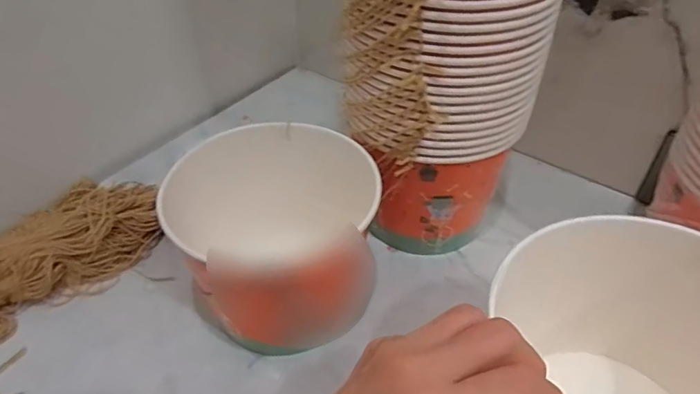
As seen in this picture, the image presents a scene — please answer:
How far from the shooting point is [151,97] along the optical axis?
23.40 inches

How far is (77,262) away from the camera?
0.485 meters

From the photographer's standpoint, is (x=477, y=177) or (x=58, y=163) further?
(x=58, y=163)

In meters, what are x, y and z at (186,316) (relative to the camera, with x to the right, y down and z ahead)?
(-0.148, 0.108, 0.462)

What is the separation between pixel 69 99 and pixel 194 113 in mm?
218

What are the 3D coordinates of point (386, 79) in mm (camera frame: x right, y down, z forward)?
(27, -88, 382)

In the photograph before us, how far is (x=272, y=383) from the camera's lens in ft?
1.353

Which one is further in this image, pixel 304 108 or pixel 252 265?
pixel 304 108

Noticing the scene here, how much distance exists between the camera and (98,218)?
48.6cm

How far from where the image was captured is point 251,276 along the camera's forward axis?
0.425 m

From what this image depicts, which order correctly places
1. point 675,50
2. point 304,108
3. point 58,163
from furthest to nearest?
point 304,108 → point 58,163 → point 675,50

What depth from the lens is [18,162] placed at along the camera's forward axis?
48.5cm

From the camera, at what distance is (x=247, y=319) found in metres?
0.426

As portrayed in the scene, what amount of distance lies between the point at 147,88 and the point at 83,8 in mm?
147

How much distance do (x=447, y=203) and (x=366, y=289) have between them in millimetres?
108

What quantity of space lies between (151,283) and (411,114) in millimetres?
296

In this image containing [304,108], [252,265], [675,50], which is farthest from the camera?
[304,108]

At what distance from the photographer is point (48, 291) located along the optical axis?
0.476m

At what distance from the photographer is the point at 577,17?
51.1cm

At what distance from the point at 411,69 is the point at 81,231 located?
1.134ft

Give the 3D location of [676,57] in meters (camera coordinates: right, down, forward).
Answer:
(0.304, -0.130, 0.476)

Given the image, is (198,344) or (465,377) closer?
(465,377)

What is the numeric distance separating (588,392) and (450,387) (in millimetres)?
203
